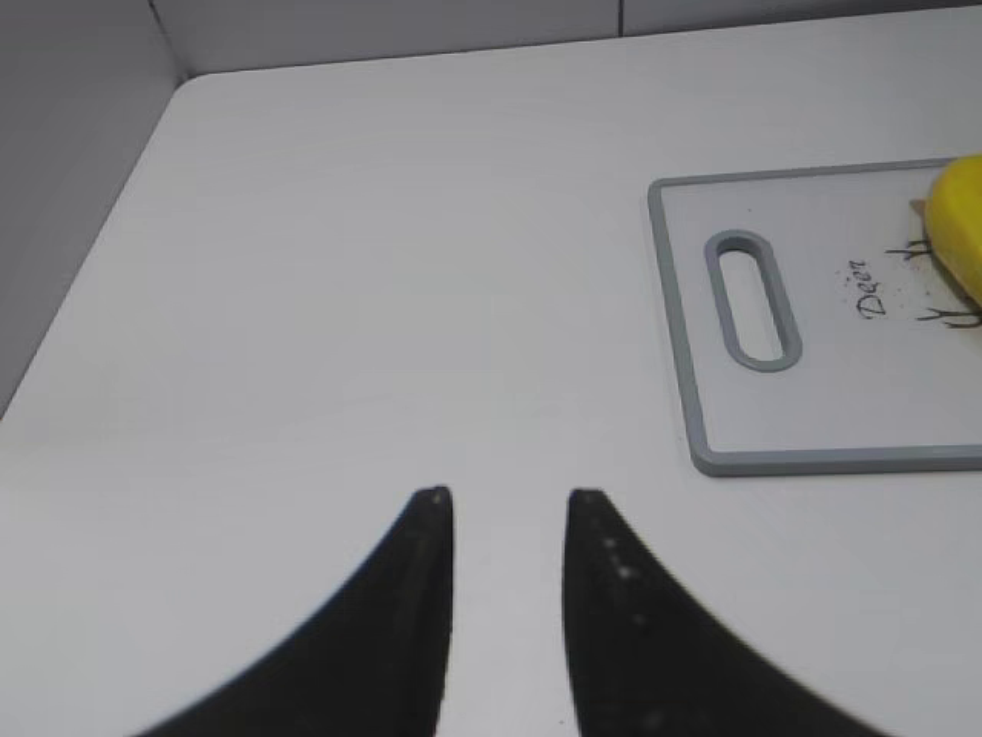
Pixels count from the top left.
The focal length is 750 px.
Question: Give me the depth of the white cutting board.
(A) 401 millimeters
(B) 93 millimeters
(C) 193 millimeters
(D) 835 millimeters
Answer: (A) 401 millimeters

